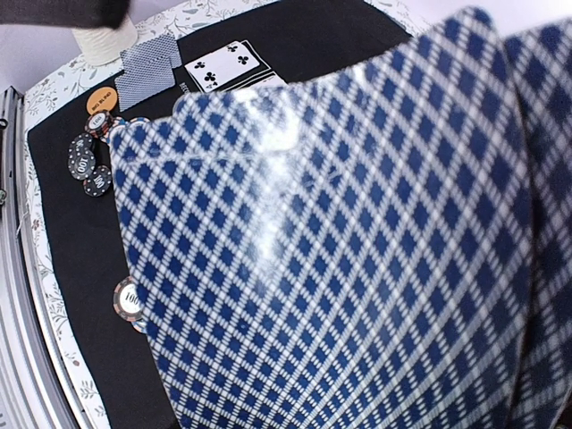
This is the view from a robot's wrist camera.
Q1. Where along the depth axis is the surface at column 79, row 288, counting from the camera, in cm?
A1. The depth is 26.1 cm.

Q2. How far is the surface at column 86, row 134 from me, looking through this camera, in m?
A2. Roughly 0.327 m.

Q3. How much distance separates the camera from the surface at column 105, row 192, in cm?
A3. It's 30.4 cm away.

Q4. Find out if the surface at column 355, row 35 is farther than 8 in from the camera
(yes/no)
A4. yes

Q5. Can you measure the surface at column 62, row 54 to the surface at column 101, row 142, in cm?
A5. Looks like 30.3 cm.

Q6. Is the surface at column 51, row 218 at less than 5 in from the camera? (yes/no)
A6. no

